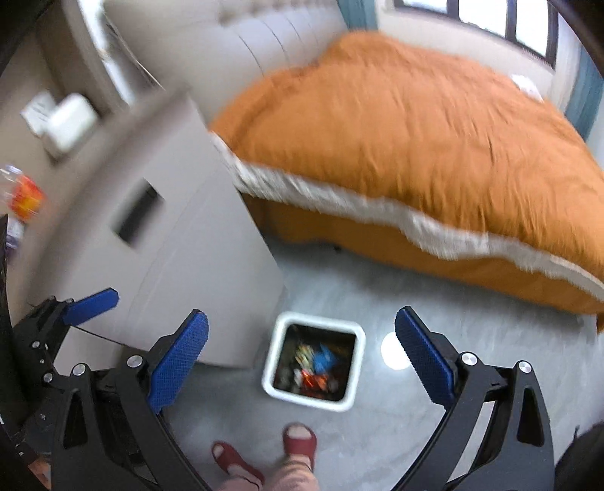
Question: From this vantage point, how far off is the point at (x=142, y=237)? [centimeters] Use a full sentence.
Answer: From the viewpoint of this photo, the point at (x=142, y=237) is 24.8 cm away.

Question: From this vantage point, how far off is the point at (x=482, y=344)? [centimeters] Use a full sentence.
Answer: From the viewpoint of this photo, the point at (x=482, y=344) is 62.7 cm away.

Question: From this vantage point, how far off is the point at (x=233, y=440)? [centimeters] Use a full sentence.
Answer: From the viewpoint of this photo, the point at (x=233, y=440) is 61.1 cm away.

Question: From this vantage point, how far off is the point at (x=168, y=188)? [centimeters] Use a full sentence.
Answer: From the viewpoint of this photo, the point at (x=168, y=188) is 26.8 cm away.

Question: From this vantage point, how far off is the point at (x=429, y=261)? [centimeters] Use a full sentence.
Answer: From the viewpoint of this photo, the point at (x=429, y=261) is 63.9 cm away.

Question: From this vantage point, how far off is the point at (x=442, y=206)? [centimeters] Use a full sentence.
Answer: From the viewpoint of this photo, the point at (x=442, y=206) is 43.0 cm away.

